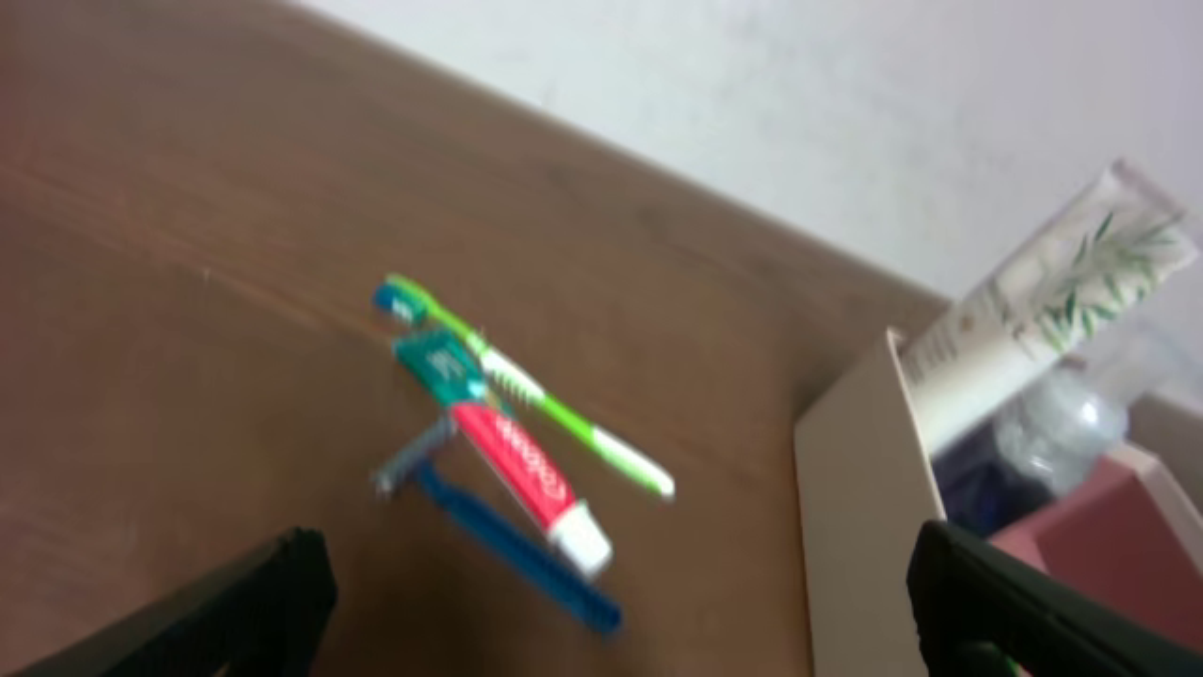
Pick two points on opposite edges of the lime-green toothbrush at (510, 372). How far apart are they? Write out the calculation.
Physical span: about 18.4 cm
Endpoints: (383, 285), (673, 484)
Span in the image = sqrt((673 - 383)^2 + (484 - 285)^2) = 352 px
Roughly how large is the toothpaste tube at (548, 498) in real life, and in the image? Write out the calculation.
Physical span: about 9.3 cm
Endpoints: (472, 403), (603, 566)
Span in the image = sqrt((603 - 472)^2 + (566 - 403)^2) = 209 px
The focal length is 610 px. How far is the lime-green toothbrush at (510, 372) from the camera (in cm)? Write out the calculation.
Distance = focal length * physical span / span in the image = 610 * 18.4 / 352 = 31.9 cm
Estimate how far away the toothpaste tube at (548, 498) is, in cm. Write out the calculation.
Distance = focal length * physical span / span in the image = 610 * 9.3 / 209 = 27.1 cm
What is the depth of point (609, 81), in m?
0.547
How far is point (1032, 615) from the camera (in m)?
0.065
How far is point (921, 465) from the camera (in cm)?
25.5
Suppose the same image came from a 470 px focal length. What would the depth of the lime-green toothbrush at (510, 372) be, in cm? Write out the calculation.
Distance = focal length * physical span / span in the image = 470 * 18.4 / 352 = 24.6 cm
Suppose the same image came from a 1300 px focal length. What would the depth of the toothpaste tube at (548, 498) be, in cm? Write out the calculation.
Distance = focal length * physical span / span in the image = 1300 * 9.3 / 209 = 57.8 cm
